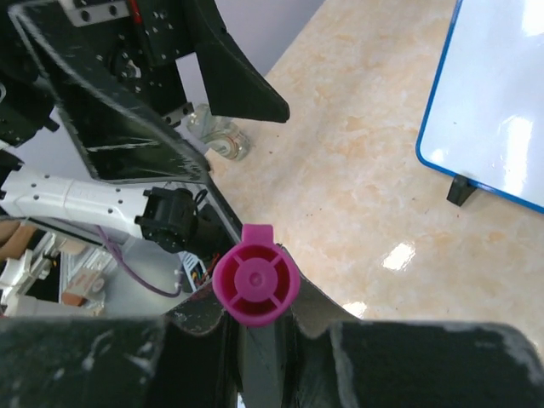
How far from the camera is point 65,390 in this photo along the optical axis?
0.030 metres

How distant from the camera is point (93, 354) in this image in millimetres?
32

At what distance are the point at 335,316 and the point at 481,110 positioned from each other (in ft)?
1.074

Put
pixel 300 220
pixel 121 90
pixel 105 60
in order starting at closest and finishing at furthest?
pixel 121 90, pixel 105 60, pixel 300 220

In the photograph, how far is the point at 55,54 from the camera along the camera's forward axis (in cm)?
16.3

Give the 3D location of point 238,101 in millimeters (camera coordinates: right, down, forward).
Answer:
(-26, -81, 266)

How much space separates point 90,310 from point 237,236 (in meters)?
0.464

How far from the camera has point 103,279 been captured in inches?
32.31

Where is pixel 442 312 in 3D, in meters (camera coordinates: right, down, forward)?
(0.168, 0.107, 0.325)

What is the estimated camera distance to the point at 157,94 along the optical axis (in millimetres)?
251

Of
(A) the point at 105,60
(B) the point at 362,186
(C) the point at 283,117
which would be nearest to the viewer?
(A) the point at 105,60

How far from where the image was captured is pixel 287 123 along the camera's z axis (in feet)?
2.042

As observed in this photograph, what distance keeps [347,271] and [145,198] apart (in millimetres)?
308

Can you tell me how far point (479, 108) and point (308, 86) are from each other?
36.2 centimetres

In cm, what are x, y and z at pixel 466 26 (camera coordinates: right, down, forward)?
(18.7, -17.1, 32.0)

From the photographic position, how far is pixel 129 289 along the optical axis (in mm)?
737

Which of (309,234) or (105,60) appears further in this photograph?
(309,234)

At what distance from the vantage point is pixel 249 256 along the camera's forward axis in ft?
0.255

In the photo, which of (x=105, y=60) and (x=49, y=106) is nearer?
(x=105, y=60)

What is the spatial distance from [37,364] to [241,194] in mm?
595

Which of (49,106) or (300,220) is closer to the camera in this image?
(49,106)

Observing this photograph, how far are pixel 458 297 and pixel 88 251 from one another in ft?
3.210

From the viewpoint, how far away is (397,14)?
554 mm
